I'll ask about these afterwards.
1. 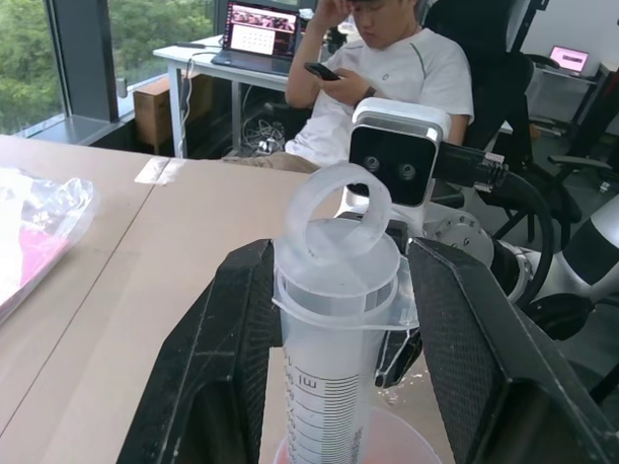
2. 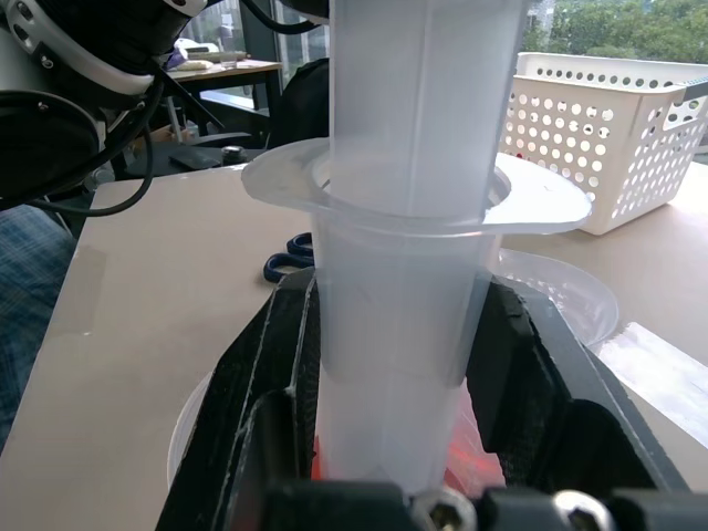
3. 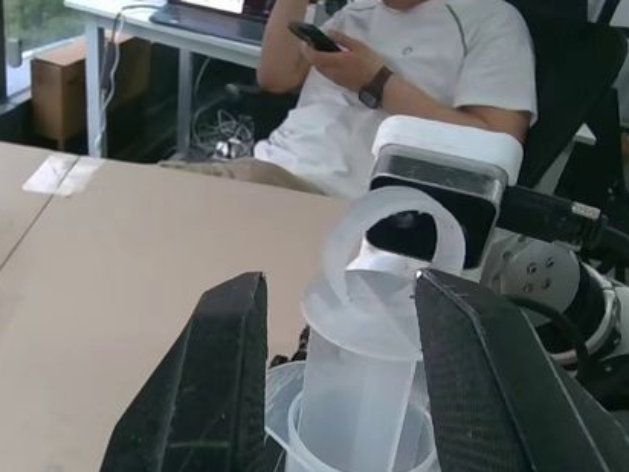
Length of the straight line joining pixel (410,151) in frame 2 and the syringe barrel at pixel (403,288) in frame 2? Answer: Approximately 23 millimetres.
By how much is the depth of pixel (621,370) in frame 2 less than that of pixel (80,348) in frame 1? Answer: 84 millimetres.
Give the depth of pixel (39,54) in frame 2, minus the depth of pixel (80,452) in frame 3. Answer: -128 millimetres.
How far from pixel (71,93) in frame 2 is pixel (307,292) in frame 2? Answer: Approximately 215 millimetres.
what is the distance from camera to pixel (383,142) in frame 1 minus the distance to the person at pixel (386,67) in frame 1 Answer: Approximately -834 millimetres.
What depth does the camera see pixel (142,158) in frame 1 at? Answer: Approximately 640 millimetres.
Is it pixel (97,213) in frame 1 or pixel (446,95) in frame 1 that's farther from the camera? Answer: Pixel (446,95) in frame 1.
